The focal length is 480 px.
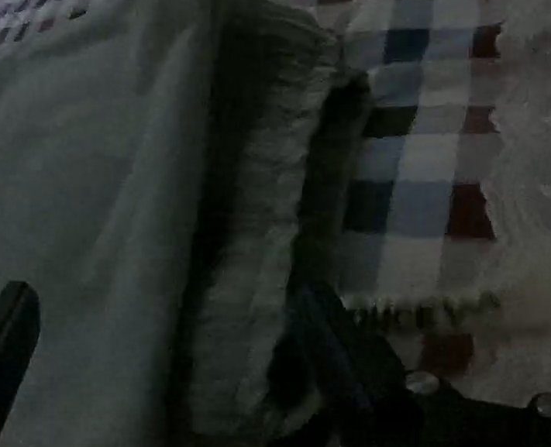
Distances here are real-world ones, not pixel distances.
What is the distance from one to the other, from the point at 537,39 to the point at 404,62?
74 mm

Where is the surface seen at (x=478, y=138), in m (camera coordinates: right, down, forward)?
(0.094, -0.035, 0.202)

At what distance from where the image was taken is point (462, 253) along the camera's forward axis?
0.614ft

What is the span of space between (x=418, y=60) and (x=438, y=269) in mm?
108

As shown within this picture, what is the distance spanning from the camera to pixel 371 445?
0.267 ft

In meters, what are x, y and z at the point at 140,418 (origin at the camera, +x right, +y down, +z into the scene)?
(-0.046, 0.074, 0.163)

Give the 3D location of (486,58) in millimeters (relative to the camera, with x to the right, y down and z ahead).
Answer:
(109, -76, 212)

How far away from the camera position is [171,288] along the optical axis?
0.174 metres

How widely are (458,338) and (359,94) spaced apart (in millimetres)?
124

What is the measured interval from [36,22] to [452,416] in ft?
1.745

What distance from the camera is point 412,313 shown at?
0.187 meters

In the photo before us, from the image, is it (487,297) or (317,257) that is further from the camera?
(317,257)

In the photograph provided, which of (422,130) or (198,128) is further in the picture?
(422,130)

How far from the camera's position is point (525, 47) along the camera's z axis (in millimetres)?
203

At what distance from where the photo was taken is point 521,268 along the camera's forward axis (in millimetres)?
172

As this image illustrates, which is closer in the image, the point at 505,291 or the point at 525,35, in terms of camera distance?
the point at 505,291

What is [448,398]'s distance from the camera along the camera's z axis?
0.084m

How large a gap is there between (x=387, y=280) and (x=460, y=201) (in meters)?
0.046

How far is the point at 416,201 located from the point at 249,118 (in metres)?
0.082

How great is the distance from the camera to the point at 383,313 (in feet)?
0.629

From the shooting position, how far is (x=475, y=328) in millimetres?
173
